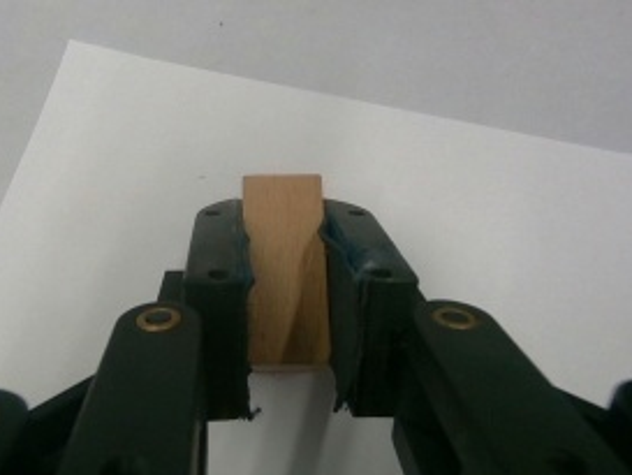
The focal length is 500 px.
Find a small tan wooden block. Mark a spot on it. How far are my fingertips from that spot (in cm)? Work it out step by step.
Where the fingertips would meet: pixel (277, 256), depth ≈ 10.8 cm
Small tan wooden block: pixel (283, 198), depth ≈ 10.2 cm
Ahead = object depth - fingertip depth = 10.2 - 10.8 = -0.6 cm
Right of the fingertips ≈ 0.1 cm
Down from the fingertips ≈ -1.2 cm
Distance = √(ahead² + right² + down²) = √((-0.6)² + 0.1² + (-1.2)²) = 1.3 cm
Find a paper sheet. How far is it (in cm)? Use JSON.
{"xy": [526, 218], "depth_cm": 11.4}
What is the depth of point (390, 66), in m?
0.12
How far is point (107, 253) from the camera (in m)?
0.12
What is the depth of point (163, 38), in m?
0.13
